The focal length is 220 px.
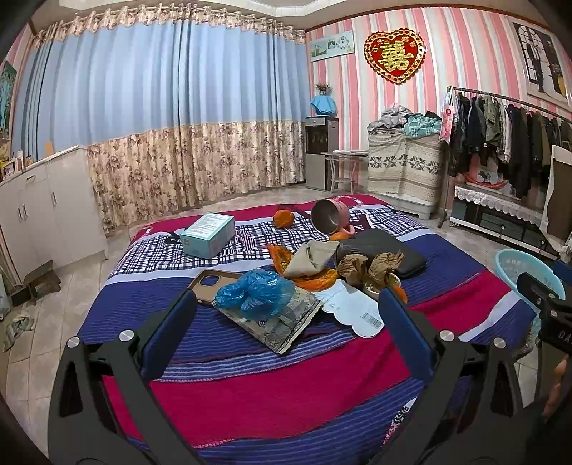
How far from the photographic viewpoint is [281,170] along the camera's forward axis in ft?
9.92

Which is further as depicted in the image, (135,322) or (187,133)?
(187,133)

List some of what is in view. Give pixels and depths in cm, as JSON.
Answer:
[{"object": "bed", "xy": [286, 401], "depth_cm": 16.3}, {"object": "flat printed packet", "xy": [279, 324], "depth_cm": 24.6}, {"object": "folded beige paper", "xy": [311, 258], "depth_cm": 35.3}]

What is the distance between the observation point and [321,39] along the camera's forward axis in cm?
238.7

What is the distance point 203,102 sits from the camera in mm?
2044

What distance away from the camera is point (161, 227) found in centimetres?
52.5

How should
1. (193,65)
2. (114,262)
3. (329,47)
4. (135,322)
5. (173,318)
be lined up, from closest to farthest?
(173,318), (135,322), (114,262), (193,65), (329,47)

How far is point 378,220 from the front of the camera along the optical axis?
534 millimetres

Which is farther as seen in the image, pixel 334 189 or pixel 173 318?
pixel 334 189

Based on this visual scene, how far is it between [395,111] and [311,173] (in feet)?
4.87

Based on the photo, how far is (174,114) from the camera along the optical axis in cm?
189.8

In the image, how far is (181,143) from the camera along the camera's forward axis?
6.728 feet

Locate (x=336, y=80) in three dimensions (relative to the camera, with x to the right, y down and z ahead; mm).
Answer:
(710, -2061, 2545)

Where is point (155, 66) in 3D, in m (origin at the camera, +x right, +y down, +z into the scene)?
(-1.375, -1.697, 1.557)

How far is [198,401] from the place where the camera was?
0.513ft

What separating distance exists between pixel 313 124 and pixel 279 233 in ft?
8.89

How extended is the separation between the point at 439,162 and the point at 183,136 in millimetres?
2579

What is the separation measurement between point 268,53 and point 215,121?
1271mm
